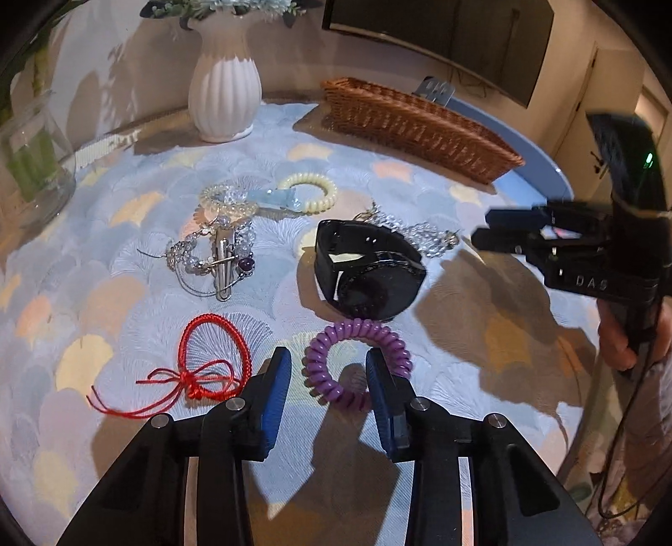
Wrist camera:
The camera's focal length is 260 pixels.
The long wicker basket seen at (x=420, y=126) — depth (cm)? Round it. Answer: 25 cm.
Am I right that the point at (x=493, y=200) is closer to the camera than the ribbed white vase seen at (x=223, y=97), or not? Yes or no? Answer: No.
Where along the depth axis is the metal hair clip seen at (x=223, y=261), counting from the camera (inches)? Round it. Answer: 6 in.
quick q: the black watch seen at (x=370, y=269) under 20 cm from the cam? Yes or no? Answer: Yes.
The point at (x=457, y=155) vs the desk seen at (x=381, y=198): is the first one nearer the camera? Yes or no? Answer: No.
